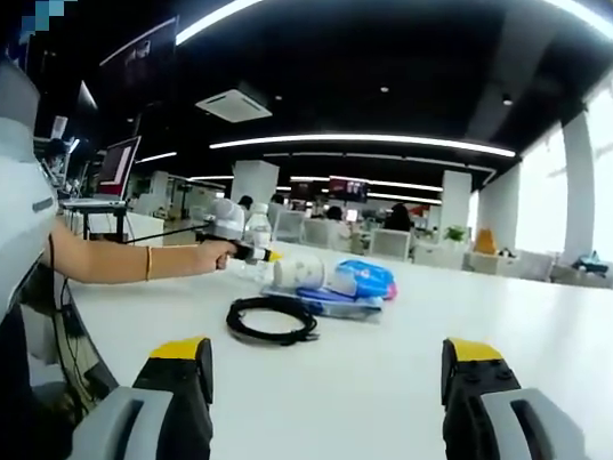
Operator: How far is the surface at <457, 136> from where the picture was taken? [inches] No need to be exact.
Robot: Around 152 inches.
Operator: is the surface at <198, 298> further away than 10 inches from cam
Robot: Yes.
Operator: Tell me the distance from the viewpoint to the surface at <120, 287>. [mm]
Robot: Around 340 millimetres.
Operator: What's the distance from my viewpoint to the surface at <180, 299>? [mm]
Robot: Around 362 millimetres.
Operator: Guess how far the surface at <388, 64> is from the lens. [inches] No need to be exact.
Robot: Around 99 inches.
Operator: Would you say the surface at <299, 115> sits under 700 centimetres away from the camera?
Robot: Yes.
